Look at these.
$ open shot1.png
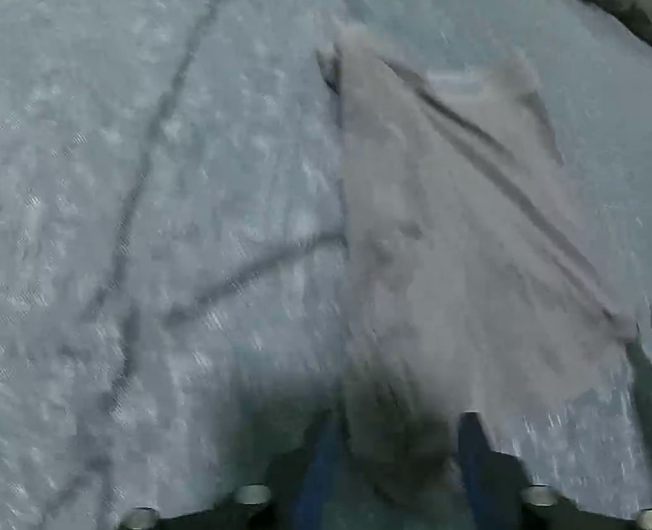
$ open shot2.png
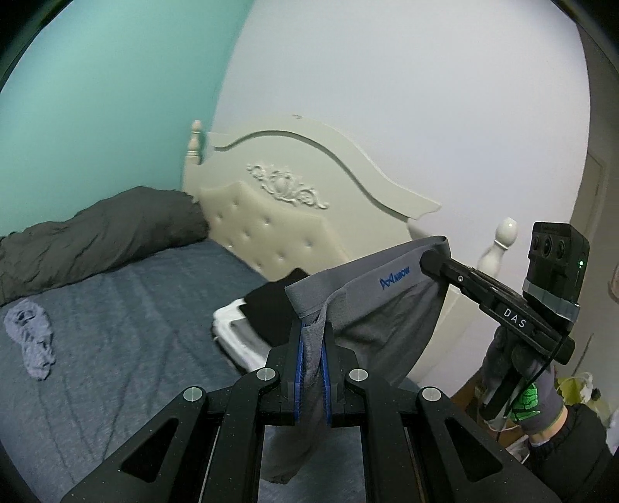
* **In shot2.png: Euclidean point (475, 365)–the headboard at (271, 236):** 0.88 m
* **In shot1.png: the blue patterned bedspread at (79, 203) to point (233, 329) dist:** 0.11 m
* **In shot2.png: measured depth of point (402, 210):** 0.57 m
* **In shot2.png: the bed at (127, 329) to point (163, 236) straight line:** 0.45 m
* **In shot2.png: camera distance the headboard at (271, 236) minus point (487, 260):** 0.39 m
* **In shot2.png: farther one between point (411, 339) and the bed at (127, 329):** The bed at (127, 329)
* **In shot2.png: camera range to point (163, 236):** 0.90 m
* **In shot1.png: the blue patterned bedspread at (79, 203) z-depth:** 0.17 m
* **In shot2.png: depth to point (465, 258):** 0.60 m
